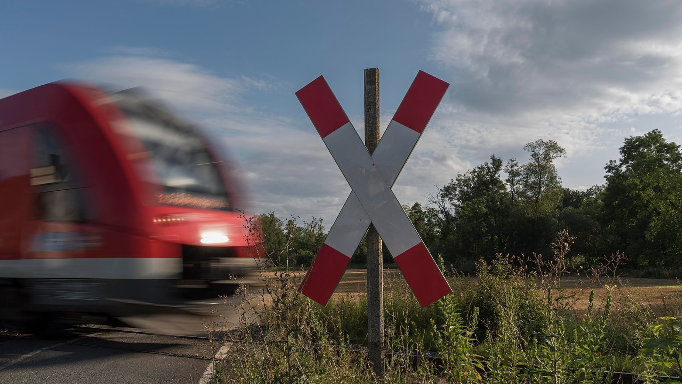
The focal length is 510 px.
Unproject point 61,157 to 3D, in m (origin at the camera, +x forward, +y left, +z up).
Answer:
(6.10, 3.42, 0.42)

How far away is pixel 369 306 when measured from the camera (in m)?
3.12

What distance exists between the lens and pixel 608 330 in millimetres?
5179

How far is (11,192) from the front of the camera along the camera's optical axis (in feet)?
21.5

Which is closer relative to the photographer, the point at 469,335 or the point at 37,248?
the point at 469,335

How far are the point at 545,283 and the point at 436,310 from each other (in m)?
3.69

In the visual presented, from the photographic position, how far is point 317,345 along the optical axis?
4.19 meters

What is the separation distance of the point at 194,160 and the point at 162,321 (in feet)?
7.56

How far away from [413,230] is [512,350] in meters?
1.31

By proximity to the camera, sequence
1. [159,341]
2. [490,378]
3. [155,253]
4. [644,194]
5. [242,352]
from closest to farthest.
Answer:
[490,378] → [242,352] → [155,253] → [159,341] → [644,194]

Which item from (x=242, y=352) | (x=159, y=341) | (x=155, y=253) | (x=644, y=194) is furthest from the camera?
(x=644, y=194)

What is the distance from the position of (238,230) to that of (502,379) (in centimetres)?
476

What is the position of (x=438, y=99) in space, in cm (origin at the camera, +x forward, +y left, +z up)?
(286, -54, 51)

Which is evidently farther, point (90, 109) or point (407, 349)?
point (90, 109)

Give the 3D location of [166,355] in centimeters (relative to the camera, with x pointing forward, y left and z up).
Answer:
(613, 216, -202)

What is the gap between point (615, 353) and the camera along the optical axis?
552cm

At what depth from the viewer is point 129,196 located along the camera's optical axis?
572 cm

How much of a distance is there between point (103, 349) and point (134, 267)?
5.41ft

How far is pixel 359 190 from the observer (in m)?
2.95

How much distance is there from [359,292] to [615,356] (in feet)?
16.3

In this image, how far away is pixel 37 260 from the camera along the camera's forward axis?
6180 mm

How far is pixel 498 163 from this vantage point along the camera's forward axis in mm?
46978

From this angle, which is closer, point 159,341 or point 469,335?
point 469,335
